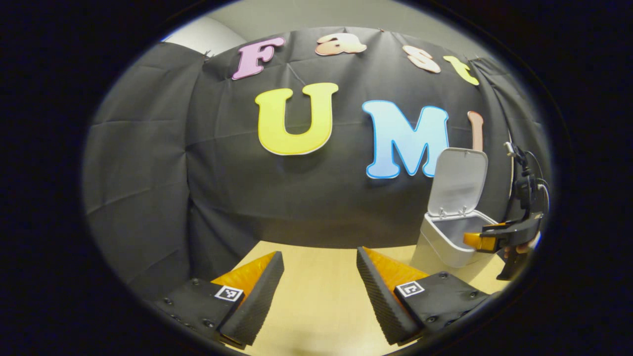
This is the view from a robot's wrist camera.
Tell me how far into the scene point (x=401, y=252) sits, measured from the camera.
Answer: 56.1 cm
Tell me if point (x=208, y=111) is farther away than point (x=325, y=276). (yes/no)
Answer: Yes
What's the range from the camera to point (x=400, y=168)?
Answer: 53.3 cm
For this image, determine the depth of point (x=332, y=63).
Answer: 52.9 cm
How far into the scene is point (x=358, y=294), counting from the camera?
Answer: 36.8 cm
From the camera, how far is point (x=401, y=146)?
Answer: 51.1 cm
